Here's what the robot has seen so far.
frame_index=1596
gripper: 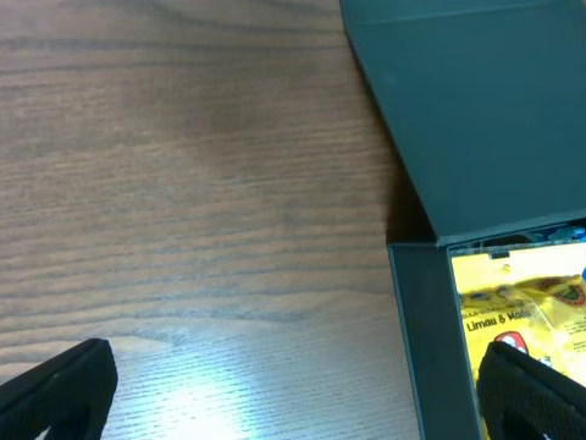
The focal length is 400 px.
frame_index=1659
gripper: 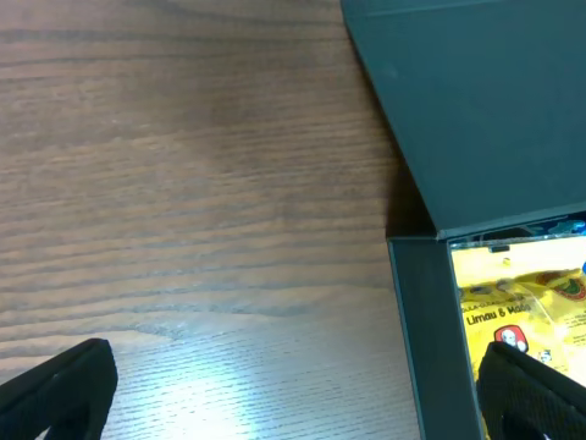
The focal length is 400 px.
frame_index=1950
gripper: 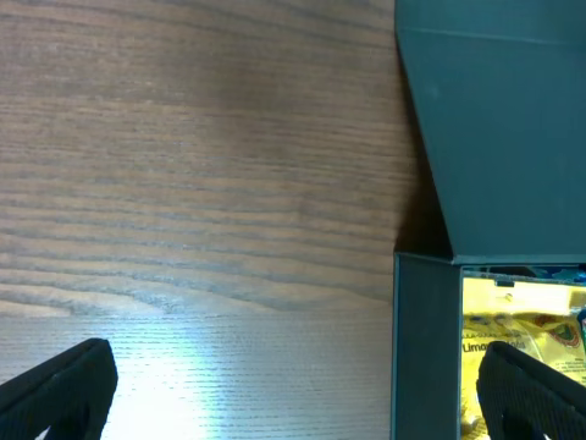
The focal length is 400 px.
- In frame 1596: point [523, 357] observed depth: 81 millimeters
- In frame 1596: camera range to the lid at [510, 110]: 257 millimeters
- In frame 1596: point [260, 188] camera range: 284 millimeters
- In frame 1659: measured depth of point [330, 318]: 286 millimeters
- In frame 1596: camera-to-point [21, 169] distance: 265 millimeters
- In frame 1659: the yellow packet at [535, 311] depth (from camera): 228 millimeters
